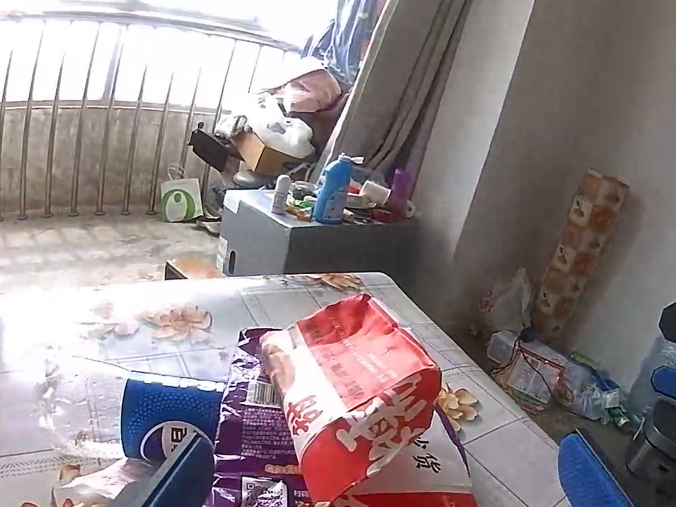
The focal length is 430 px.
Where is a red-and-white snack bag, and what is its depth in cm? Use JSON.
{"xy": [355, 379], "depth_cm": 21.8}
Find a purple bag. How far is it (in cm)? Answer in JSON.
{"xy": [258, 487], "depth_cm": 20.0}
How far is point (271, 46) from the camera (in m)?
1.967
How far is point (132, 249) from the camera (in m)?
1.609
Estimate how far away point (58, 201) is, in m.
1.665
